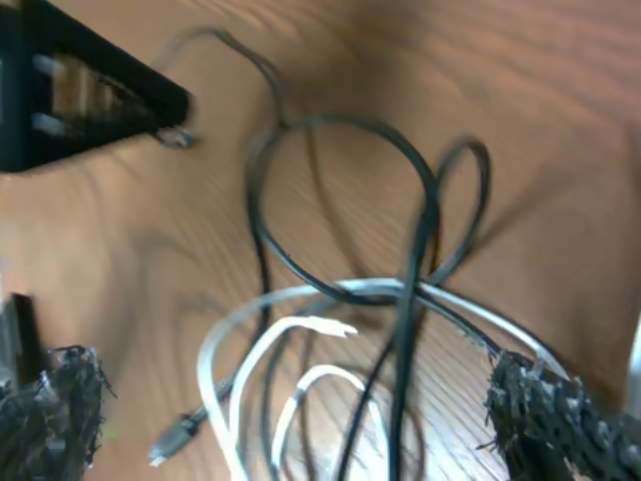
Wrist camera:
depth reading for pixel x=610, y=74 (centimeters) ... 20
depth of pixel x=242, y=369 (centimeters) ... 26
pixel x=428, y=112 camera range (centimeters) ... 25
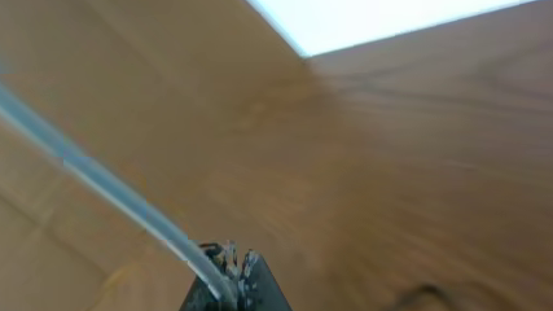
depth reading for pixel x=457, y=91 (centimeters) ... 44
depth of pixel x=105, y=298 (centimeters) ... 78
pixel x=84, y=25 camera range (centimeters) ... 75
